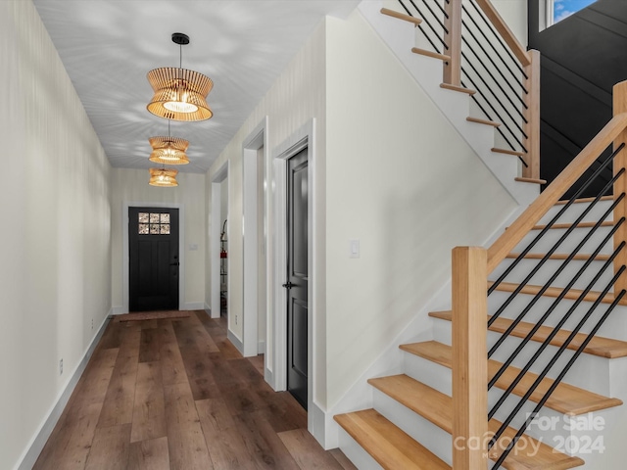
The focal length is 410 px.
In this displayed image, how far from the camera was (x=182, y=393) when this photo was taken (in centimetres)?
346

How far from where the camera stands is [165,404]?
3.21 metres

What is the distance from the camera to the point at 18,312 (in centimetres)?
216

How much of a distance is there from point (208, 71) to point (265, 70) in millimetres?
477

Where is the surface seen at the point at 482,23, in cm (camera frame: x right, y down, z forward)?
(167, -209, 402)

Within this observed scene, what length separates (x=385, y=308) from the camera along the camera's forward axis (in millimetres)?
2678

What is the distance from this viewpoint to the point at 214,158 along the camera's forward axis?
21.4 feet

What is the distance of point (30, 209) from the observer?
7.85 ft

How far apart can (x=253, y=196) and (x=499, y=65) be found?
9.38 ft

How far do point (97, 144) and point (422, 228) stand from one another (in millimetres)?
4512

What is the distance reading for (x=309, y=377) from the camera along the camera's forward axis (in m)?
2.75

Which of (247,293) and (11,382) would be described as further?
(247,293)

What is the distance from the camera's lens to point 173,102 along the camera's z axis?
2699mm

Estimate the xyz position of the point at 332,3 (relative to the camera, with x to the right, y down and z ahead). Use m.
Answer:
(0.12, -1.40, 2.45)

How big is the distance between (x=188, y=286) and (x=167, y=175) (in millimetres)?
3016

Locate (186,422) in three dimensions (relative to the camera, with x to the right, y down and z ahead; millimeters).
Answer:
(-901, 1332, 2889)

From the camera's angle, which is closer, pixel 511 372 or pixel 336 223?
pixel 511 372

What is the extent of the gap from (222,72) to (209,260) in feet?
15.3

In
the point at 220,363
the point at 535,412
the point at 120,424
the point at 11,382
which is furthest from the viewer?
the point at 220,363

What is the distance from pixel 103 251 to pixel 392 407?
5.02 metres

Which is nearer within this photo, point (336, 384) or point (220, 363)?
point (336, 384)

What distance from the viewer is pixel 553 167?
3941 mm

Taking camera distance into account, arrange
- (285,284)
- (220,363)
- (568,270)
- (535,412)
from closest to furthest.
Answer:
(535,412)
(568,270)
(285,284)
(220,363)
